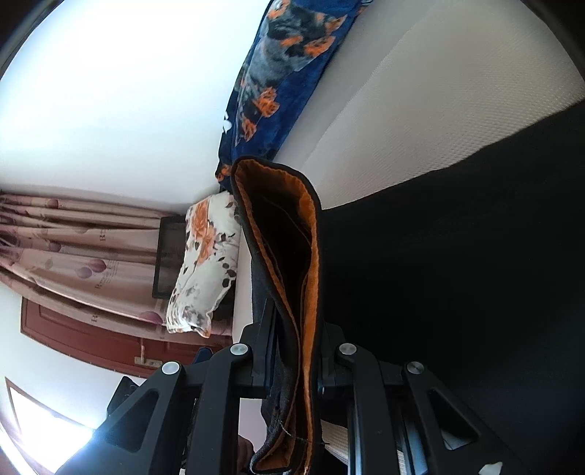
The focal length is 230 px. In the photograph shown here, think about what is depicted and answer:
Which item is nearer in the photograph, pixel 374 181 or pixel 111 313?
pixel 374 181

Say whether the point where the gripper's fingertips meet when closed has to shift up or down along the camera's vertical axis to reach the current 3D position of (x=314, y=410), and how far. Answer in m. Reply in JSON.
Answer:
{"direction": "down", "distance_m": 0.023}

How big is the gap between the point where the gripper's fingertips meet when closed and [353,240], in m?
0.084

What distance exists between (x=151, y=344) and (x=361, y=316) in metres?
1.316

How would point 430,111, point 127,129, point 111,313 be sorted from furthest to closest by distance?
point 111,313, point 127,129, point 430,111

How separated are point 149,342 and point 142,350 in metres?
0.076

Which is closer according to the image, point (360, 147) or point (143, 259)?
point (360, 147)

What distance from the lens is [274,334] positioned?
0.091m

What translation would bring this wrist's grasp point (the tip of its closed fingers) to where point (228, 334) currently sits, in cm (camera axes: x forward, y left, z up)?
(93.0, 32.2, -40.5)

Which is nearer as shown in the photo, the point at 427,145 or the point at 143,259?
the point at 427,145

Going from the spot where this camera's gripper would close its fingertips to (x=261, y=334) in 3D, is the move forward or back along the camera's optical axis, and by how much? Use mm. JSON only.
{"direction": "back", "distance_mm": 41}

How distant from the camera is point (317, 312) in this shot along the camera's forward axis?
0.283 ft

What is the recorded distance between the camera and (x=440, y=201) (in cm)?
10.9

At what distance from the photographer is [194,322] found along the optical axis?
64.1 cm

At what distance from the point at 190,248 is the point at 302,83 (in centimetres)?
83.4

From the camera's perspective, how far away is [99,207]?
0.962 metres

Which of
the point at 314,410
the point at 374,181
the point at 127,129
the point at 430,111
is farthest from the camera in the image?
the point at 127,129

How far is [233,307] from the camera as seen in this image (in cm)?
75.4

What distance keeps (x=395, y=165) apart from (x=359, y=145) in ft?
0.219

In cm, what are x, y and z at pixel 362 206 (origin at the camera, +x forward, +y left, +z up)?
(17.5, -5.8, 3.4)

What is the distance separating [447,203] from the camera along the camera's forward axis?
104mm

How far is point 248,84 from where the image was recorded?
0.398m

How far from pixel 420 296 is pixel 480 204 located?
0.063m

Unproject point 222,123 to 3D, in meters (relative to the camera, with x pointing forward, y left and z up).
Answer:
(0.633, 0.225, 0.407)

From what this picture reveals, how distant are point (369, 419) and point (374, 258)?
0.124 meters

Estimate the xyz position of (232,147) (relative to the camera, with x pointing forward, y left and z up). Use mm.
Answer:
(597, 171, 292)

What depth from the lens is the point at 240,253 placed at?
2.604 ft
